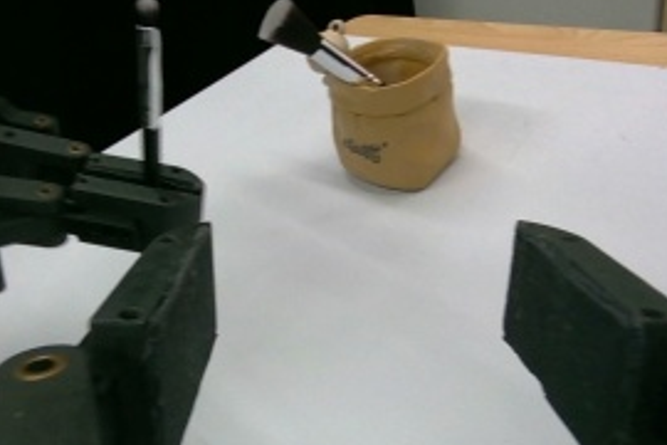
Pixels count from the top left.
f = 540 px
A gripper closing on the tan cup needs an opening of about 7.6 cm.
